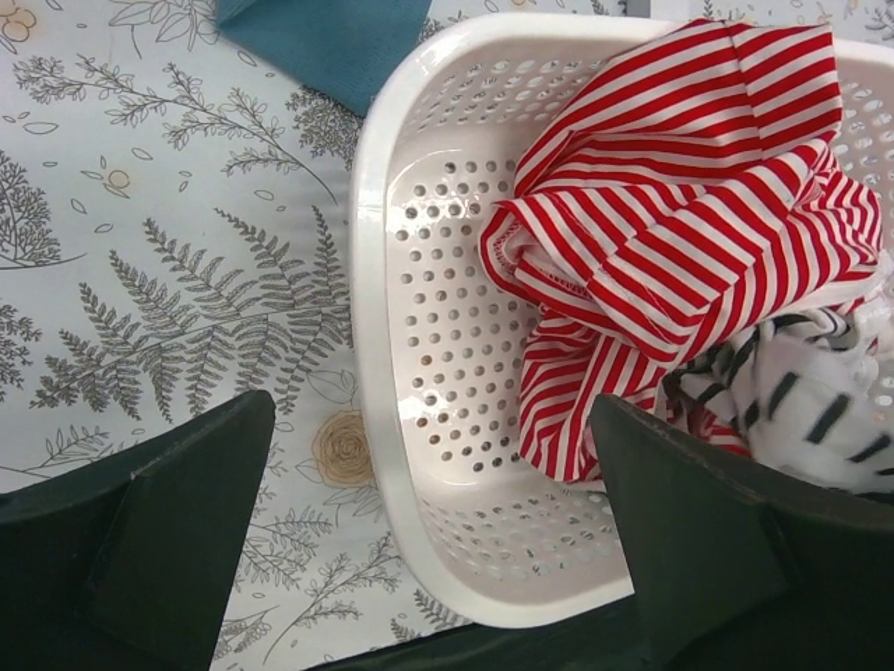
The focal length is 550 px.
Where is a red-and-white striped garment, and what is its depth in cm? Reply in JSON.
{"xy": [685, 203], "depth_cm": 21.8}
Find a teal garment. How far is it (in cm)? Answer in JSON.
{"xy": [340, 48], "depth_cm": 24.9}
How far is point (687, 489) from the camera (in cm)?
9.5
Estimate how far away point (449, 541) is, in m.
0.247
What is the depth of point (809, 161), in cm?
19.7
